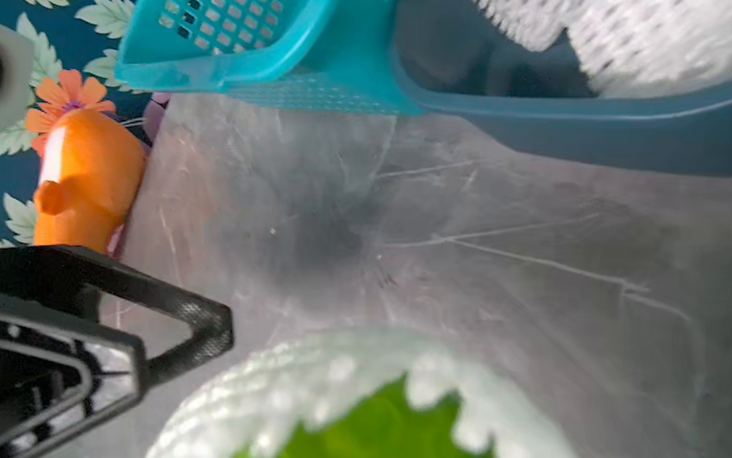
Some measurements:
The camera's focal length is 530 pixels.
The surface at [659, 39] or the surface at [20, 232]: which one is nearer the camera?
the surface at [659, 39]
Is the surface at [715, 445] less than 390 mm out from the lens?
yes
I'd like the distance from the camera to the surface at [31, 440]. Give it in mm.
about 134 mm
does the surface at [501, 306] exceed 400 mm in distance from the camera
no
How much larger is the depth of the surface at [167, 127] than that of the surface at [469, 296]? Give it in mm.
about 344 mm
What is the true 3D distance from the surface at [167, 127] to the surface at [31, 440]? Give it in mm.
about 488 mm
